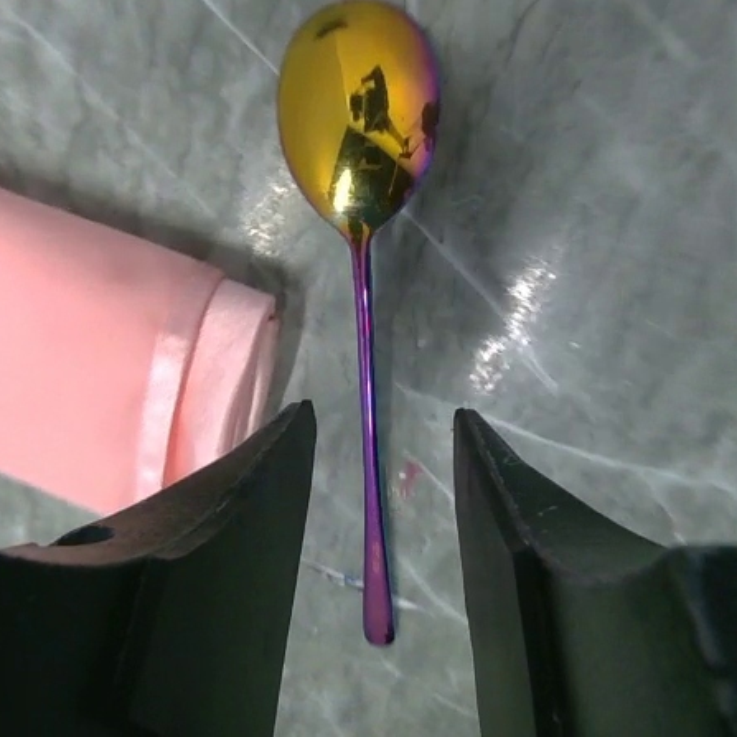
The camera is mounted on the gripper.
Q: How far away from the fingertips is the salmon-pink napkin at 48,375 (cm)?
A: I estimate 9.5 centimeters.
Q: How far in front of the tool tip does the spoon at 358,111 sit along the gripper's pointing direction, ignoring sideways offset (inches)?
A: About 2.0 inches, forward only.
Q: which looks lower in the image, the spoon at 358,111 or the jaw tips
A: The jaw tips are lower in the image.
